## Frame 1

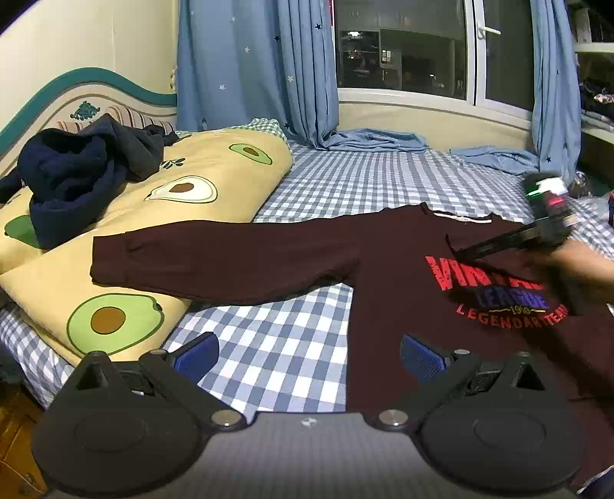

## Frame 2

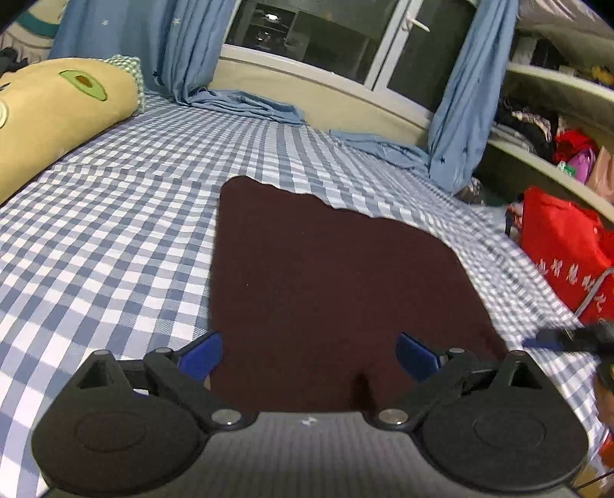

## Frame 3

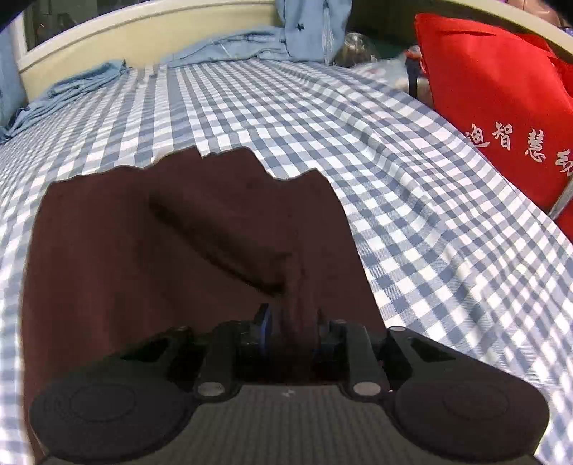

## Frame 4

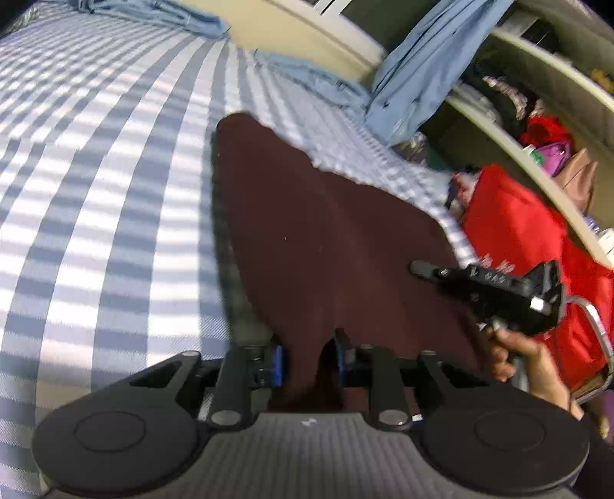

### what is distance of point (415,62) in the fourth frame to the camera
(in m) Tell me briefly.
Its depth is about 0.873 meters.

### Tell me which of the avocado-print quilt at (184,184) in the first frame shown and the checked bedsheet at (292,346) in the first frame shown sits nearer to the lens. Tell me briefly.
That would be the checked bedsheet.

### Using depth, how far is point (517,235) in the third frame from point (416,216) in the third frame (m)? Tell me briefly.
My estimate is 0.182 meters.

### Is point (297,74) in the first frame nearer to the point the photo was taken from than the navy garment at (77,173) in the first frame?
No

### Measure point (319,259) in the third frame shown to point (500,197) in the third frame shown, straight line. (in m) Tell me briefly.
Somewhere around 0.338 meters.

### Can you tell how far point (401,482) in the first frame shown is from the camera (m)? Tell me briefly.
Roughly 0.039 meters.

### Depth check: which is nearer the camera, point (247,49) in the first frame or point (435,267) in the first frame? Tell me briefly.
It looks like point (435,267) in the first frame is nearer.

